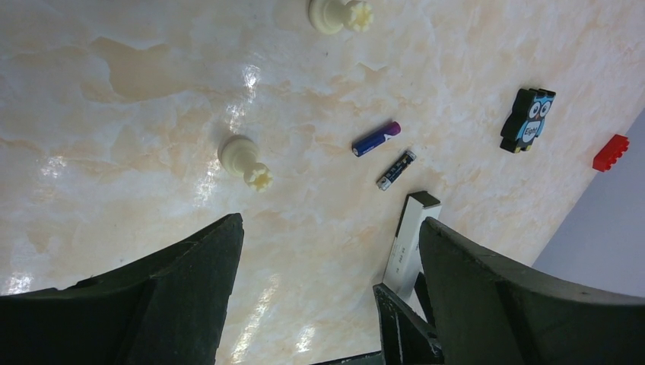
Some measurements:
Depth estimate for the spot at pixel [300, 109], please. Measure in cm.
21.8 centimetres
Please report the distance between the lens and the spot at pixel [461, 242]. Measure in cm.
10.8 centimetres
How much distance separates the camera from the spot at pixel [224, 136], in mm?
198 millimetres
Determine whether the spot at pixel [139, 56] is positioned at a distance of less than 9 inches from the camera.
Yes
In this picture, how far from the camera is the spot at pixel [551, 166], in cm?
49.9 centimetres
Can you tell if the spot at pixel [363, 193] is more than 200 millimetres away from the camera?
Yes
